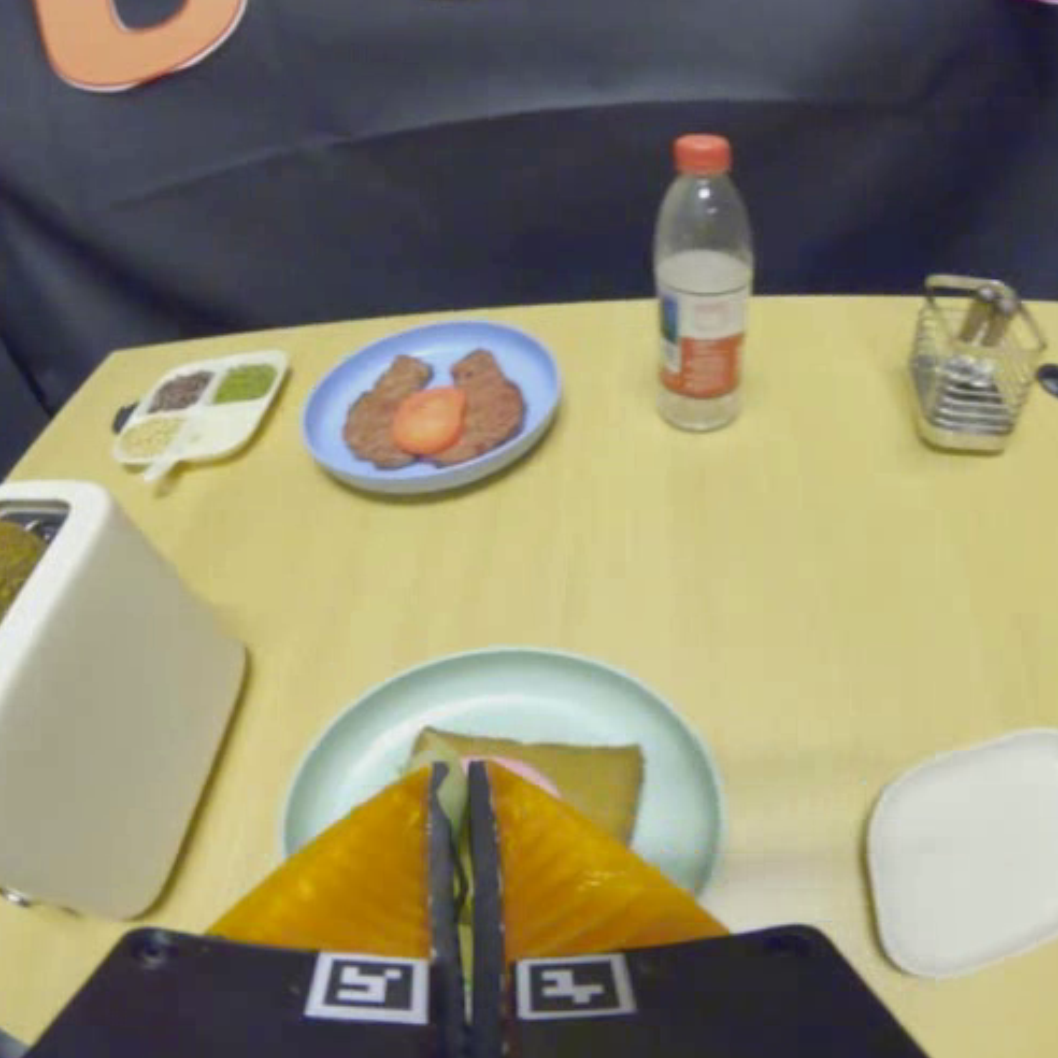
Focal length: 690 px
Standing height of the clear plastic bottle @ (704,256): 0.232 m
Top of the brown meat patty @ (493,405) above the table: 0.026 m
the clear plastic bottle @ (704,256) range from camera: 0.392 m
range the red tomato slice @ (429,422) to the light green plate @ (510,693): 0.254 m
